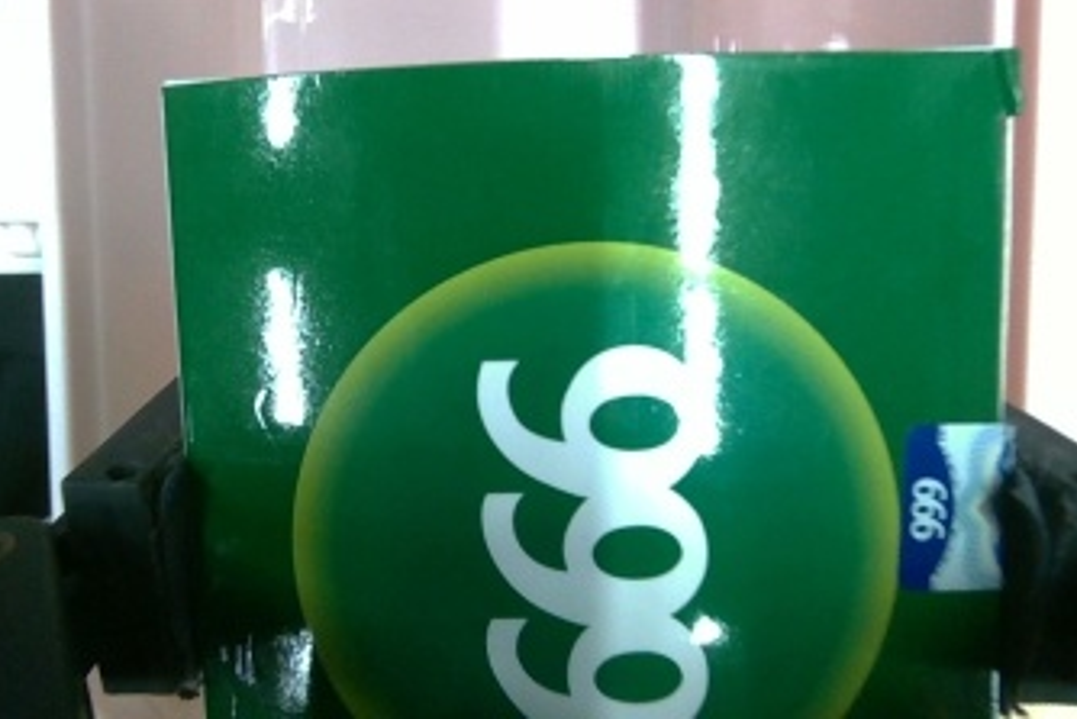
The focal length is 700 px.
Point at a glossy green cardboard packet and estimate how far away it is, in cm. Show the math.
Position in the image: (588, 346)
Opposite edges: (185, 383), (997, 383)
Size in pixels = 997 - 185 = 812 px
Physical size: about 7.9 cm
Depth = focal length * physical size / size in pixels = 700 * 7.9 / 812 = 6.8 cm
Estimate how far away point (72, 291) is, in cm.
10.8
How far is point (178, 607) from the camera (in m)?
0.070
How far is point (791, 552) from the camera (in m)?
0.068
